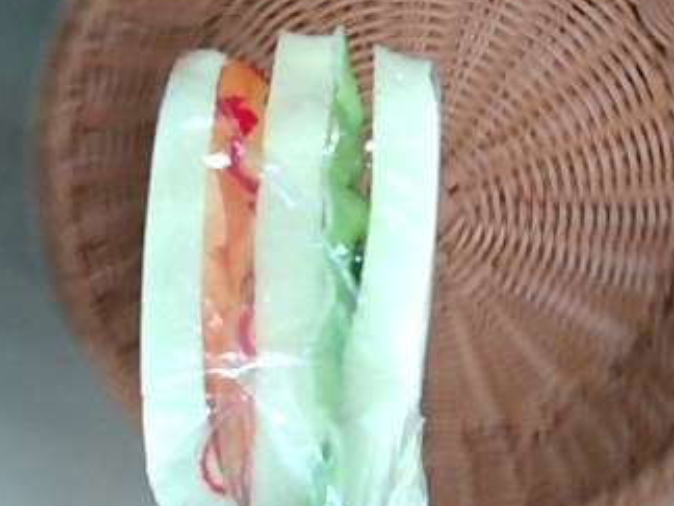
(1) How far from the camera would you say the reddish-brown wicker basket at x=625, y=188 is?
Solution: 30.9 centimetres
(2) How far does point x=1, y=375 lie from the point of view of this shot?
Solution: 42.4 centimetres
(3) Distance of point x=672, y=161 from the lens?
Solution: 30.5 centimetres
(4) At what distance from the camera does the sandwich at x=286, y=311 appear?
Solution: 12.6 centimetres
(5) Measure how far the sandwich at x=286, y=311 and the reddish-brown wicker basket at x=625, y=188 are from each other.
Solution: 22.1 centimetres
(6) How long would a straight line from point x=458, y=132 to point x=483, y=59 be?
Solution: 2.9 centimetres
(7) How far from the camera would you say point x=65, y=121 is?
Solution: 31.3 centimetres
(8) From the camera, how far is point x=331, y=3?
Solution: 31.3 centimetres
